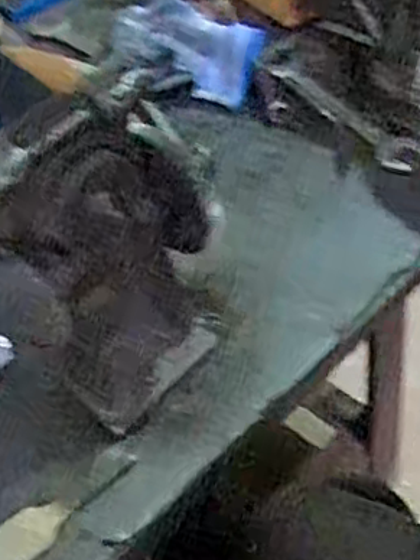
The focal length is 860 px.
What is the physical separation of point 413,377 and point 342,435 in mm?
129

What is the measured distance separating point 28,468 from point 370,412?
0.678 m

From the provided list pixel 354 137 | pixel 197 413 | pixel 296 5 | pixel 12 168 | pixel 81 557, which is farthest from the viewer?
pixel 296 5

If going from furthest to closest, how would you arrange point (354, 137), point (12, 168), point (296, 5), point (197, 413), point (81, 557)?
point (296, 5), point (354, 137), point (197, 413), point (81, 557), point (12, 168)

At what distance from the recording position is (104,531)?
43.7cm

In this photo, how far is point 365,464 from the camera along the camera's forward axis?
105.7cm

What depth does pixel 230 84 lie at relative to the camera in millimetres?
675

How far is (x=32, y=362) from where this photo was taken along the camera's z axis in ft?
1.633

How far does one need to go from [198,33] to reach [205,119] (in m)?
0.077

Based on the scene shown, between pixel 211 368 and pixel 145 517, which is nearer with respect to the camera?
pixel 145 517

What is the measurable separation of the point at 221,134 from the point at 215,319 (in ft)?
0.621

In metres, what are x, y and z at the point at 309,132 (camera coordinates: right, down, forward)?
(0.076, -0.114, 0.651)

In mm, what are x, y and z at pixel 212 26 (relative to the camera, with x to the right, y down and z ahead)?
(2, -205, 684)

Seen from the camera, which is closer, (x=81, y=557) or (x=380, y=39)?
(x=81, y=557)

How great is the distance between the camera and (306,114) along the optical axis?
2.179ft

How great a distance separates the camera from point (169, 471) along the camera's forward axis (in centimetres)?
46.0

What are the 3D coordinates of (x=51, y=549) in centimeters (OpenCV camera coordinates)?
(-7.8, 13.2, 43.2)

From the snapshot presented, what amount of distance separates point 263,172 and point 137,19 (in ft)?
0.639

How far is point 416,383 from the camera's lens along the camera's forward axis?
1104mm

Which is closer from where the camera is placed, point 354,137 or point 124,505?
point 124,505

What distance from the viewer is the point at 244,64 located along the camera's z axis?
68.7 centimetres

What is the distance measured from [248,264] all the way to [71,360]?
138 millimetres

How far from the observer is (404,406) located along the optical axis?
109.4 centimetres
